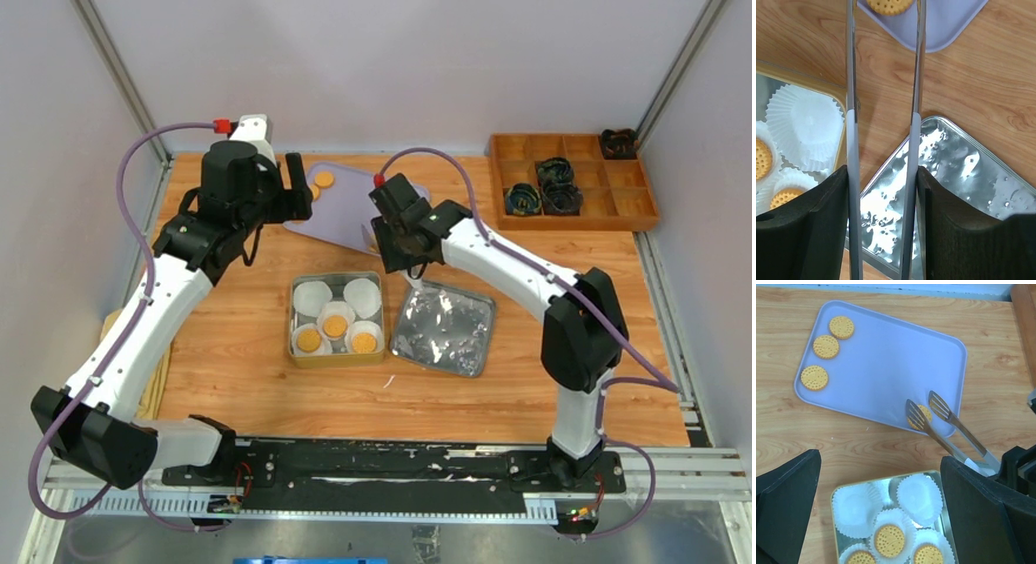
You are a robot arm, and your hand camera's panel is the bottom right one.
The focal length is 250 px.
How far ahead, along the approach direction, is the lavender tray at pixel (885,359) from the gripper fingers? Around 0.335 m forward.
